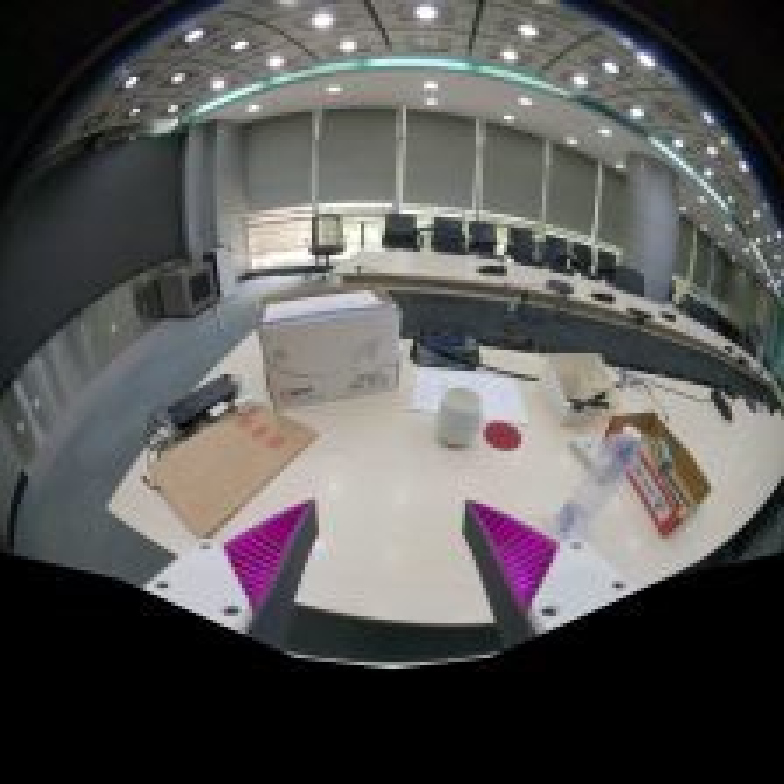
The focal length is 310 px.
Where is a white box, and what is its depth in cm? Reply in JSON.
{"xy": [330, 344], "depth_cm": 65.1}
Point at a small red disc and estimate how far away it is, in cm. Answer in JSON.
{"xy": [505, 439], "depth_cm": 65.2}
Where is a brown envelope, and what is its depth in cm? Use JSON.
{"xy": [232, 463], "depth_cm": 55.3}
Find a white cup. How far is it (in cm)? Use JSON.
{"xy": [460, 418], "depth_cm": 58.0}
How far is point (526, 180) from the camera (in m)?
4.075
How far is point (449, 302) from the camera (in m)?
2.302
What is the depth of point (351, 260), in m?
2.153
